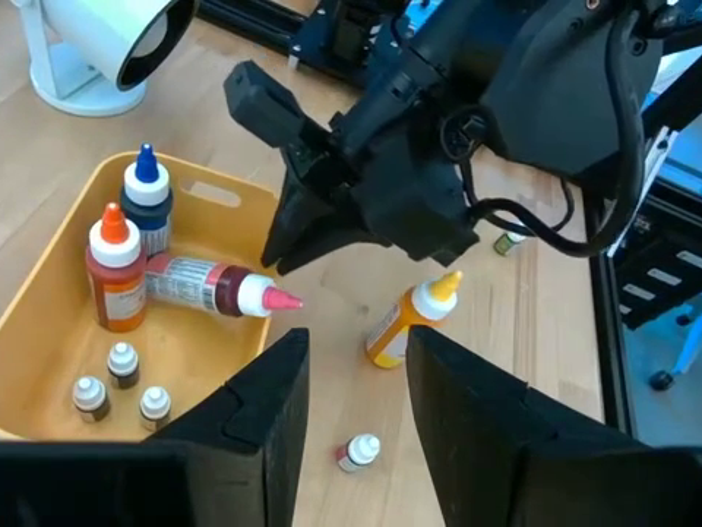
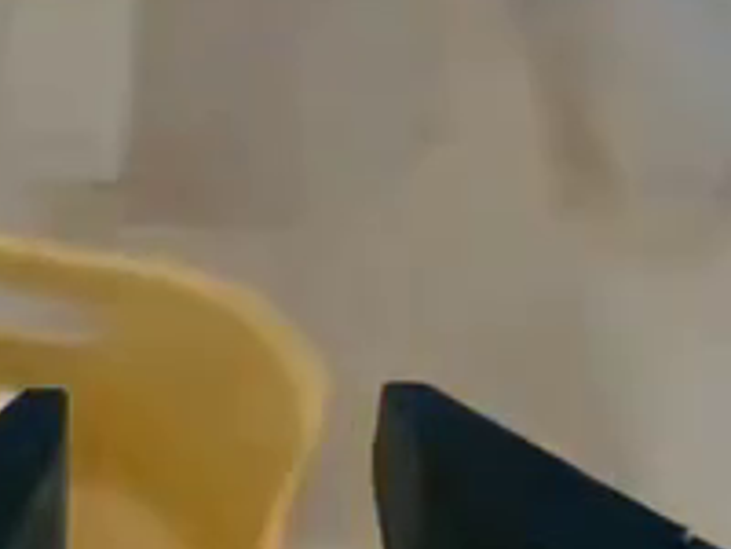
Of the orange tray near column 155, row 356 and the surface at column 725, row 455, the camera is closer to the orange tray near column 155, row 356.
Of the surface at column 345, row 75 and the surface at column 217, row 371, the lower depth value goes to the surface at column 217, row 371.
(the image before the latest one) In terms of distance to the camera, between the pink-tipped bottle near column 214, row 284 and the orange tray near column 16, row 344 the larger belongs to the pink-tipped bottle.
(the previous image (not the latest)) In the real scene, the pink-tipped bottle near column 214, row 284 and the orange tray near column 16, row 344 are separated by 11.7 centimetres, point to point.
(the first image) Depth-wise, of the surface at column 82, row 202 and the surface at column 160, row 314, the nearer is the surface at column 82, row 202.
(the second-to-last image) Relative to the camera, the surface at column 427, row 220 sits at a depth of 23.9 centimetres.
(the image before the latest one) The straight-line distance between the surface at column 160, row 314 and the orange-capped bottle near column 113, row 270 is 8.3 centimetres.
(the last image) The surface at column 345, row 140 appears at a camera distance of 39.5 centimetres.
